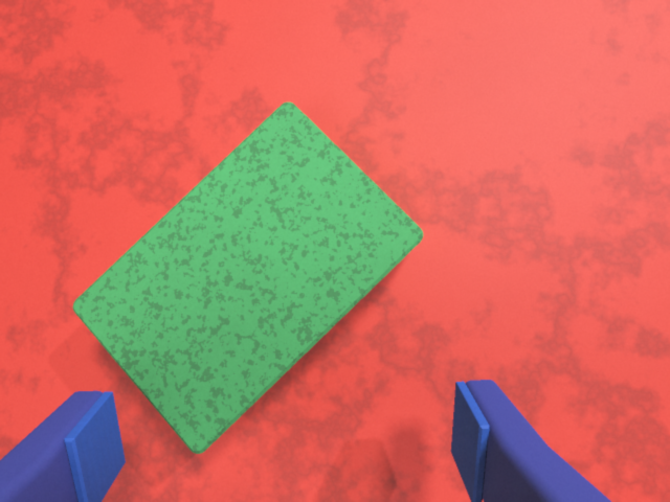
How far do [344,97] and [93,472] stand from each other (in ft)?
0.449

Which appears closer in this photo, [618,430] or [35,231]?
[618,430]

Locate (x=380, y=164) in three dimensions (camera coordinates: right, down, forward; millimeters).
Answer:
(17, -32, 153)

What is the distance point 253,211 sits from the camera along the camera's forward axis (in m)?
0.121

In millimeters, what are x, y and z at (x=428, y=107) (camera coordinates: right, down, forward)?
(35, -53, 154)

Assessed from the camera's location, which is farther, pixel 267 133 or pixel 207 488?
pixel 207 488

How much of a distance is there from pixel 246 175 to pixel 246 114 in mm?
48

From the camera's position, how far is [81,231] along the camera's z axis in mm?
158

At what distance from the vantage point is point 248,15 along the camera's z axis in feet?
0.534

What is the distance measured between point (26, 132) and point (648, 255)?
234 millimetres

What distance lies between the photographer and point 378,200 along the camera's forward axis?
0.118m

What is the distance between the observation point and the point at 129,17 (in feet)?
0.545

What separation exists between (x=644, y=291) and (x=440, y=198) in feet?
0.247

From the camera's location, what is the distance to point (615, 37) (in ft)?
0.498

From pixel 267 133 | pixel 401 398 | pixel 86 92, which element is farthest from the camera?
pixel 86 92

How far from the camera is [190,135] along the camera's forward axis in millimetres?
159

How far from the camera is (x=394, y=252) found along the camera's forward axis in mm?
117
